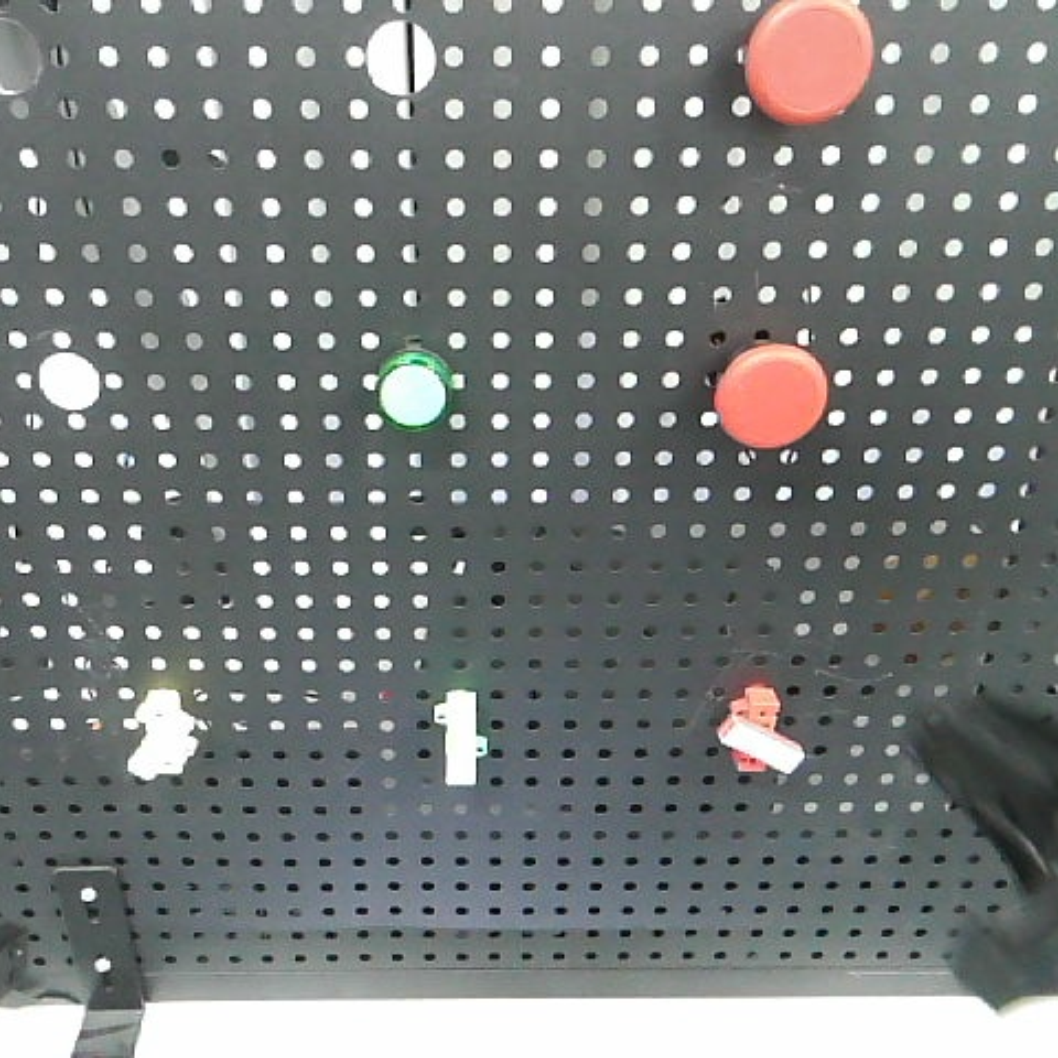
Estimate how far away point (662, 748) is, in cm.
47.6
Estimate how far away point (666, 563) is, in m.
0.433
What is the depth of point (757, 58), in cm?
33.4
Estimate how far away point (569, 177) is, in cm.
36.8
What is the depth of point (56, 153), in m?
0.365
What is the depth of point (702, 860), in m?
0.506
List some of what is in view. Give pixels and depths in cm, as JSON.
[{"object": "green round push button", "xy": [415, 391], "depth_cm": 38.9}]
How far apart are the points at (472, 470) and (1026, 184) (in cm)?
21.7
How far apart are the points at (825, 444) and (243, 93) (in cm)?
24.3
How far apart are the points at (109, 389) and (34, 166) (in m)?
0.080
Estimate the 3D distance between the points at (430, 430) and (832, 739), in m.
0.228
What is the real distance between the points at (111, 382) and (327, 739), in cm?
17.7
